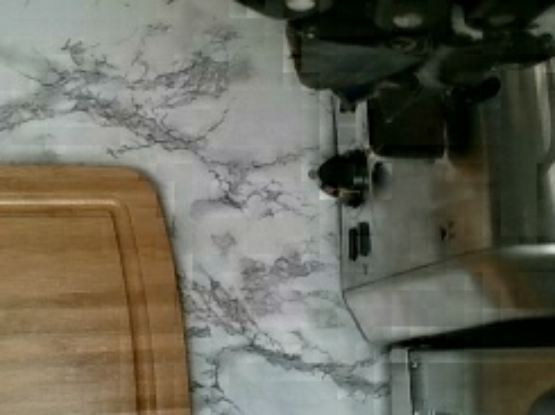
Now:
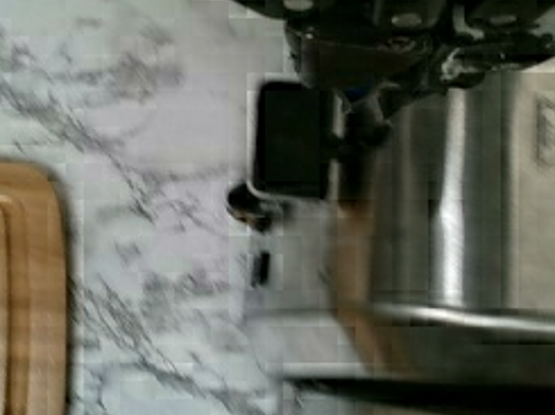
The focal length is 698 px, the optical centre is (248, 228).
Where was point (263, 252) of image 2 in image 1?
[361, 224]
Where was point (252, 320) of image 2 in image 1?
[357, 291]
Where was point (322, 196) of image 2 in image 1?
[438, 154]
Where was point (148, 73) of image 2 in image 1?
[219, 69]
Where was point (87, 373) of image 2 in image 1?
[202, 359]
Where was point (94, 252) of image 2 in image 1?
[193, 245]
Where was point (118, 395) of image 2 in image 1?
[233, 378]
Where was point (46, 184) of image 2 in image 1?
[145, 184]
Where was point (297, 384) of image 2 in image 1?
[411, 343]
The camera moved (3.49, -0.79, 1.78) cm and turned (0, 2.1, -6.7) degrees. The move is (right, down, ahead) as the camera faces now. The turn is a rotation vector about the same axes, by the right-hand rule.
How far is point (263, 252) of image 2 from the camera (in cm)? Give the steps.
Same point in image 1: (361, 224)
Lens distortion: small
Without the rotation = (361, 224) rotated by (0, -2.1, 6.7) degrees = (335, 236)
Parallax in x = 335 − 263 = 72 px
Pixels from centre = 335 − 248 = 87 px
Depth = (focal length × move right − pixels from centre × move ahead) / parallax = (698 × 3.49 − 87 × 1.78) / 72 = (2436.02 − 154.86) / 72 = 2281.16 / 72 = 31.7 cm
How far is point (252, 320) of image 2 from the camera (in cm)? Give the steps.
Same point in image 1: (357, 291)
Lens distortion: small
Without the rotation = (357, 291) rotated by (0, -2.1, 6.7) degrees = (323, 301)
Parallax in x = 323 − 252 = 71 px
Pixels from centre = 323 − 248 = 75 px
Depth = (focal length × move right − pixels from centre × move ahead) / parallax = (698 × 3.49 − 75 × 1.78) / 71 = (2436.02 − 133.5) / 71 = 2302.52 / 71 = 32.4 cm
